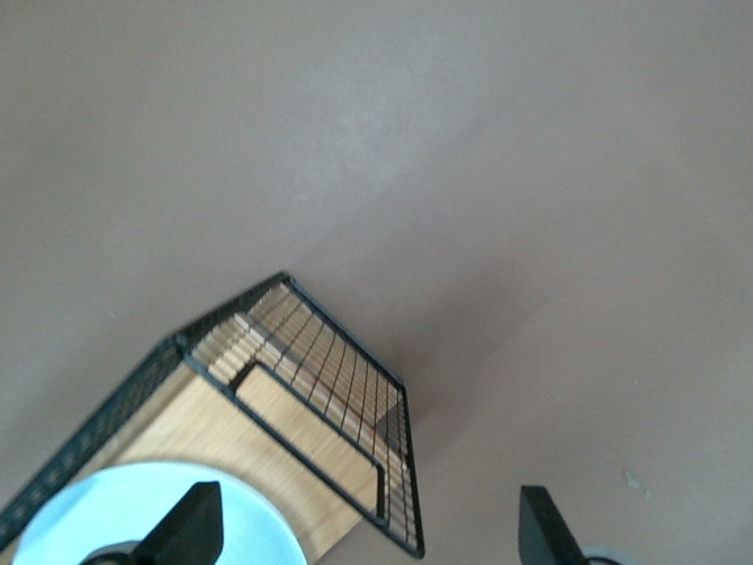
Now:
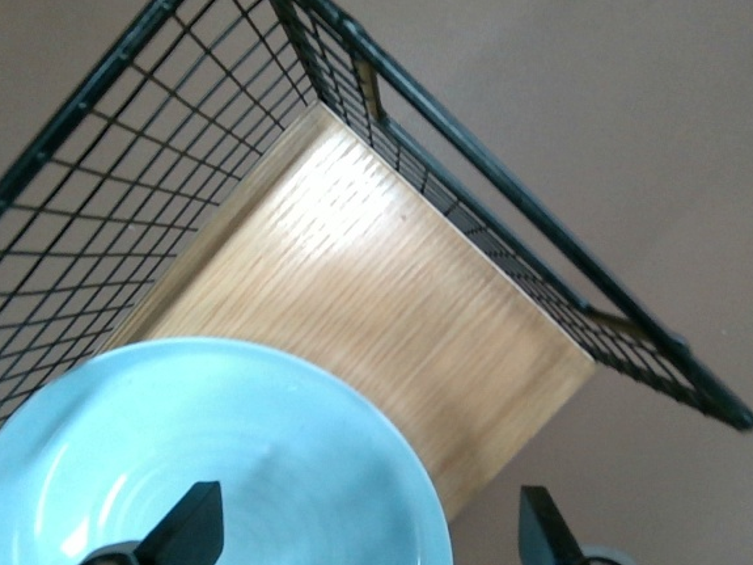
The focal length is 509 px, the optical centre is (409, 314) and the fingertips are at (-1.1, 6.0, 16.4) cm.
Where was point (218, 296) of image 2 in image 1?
[171, 428]
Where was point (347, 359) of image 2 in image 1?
[252, 466]
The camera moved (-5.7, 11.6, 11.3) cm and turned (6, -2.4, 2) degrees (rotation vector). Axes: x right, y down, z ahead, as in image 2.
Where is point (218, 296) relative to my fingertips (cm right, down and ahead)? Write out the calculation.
Same point in image 1: (171, 428)
Lens distortion: small
With the camera's turn undone = (171, 428) rotated by (-6, 2.4, -2) degrees = (195, 491)
Parallax in y = 491 - 296 = 195 px
Pixels from centre = 491 - 314 = 177 px
Depth = (focal length * move down - pixels from centre * move ahead) / parallax = (509 * 11.6 - 177 * 11.3) / 195 = (5904.4 - 2000.1) / 195 = 3904.3 / 195 = 20.0 cm
Right of the camera = (x - centre x) * depth / focal length = (218 - 409) * 20.0 / 509 = -7.5 cm
Down from the camera = (y - centre y) * depth / focal length = (296 - 314) * 20.0 / 509 = -0.7 cm
From the fingertips = (right, down, depth) - fingertips = (-7.5, -0.7, 20.0) - (-1.1, 6.0, 16.4) = (-6.4, -6.7, 3.6) cm
Between the fingers? no
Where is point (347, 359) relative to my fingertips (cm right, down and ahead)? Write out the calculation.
Same point in image 1: (252, 466)
Lens distortion: small
With the camera's turn undone = (252, 466) rotated by (-6, 2.4, -2) degrees = (276, 529)
Parallax in y = 529 - 359 = 170 px
Pixels from centre = 529 - 314 = 215 px
Depth = (focal length * move down - pixels from centre * move ahead) / parallax = (509 * 11.6 - 215 * 11.3) / 170 = (5904.4 - 2429.5) / 170 = 3474.9 / 170 = 20.4 cm
Right of the camera = (x - centre x) * depth / focal length = (347 - 409) * 20.4 / 509 = -2.5 cm
Down from the camera = (y - centre y) * depth / focal length = (359 - 314) * 20.4 / 509 = 1.8 cm
From the fingertips = (right, down, depth) - fingertips = (-2.5, 1.8, 20.4) - (-1.1, 6.0, 16.4) = (-1.4, -4.2, 4.0) cm
Between the fingers? no
